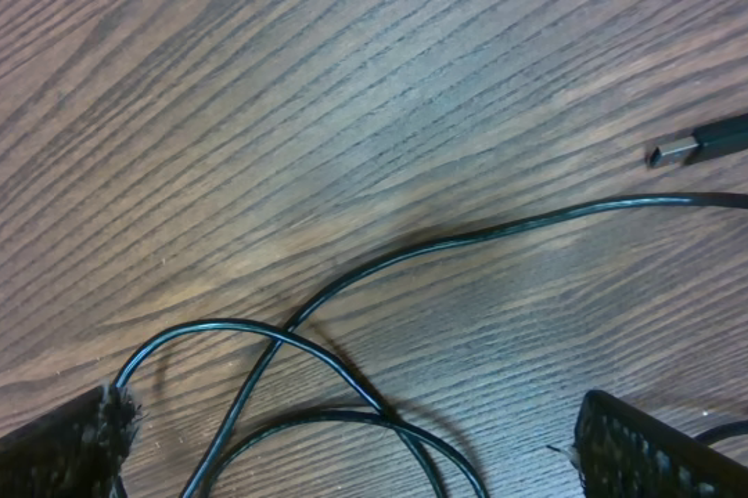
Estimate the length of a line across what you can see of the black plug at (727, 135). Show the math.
True size ≈ 1.3 cm
Opposite edges: (723, 119), (732, 153)
Apparent size = √((732 − 723)² + (153 − 119)²) = 35 px
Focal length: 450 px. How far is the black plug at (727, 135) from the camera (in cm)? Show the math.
Depth = focal length × true size / apparent size = 450 × 1.3 / 35 = 16.7 cm
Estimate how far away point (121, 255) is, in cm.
20.7
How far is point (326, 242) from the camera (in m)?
0.193
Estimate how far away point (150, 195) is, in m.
0.202
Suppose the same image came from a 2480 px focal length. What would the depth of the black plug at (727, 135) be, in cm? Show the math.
Depth = focal length × true size / apparent size = 2480 × 1.3 / 35 = 92.1 cm
